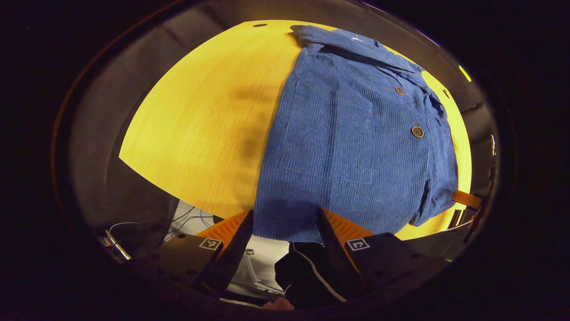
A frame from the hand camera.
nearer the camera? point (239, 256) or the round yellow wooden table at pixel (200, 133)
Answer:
Point (239, 256).
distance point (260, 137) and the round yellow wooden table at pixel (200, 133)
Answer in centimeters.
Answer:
9.1 cm.
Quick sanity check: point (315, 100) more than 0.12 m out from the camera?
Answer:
Yes.
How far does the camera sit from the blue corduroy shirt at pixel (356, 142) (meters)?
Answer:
0.159 m.
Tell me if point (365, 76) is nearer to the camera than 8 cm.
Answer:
No.
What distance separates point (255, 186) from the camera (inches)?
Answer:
6.3 in.
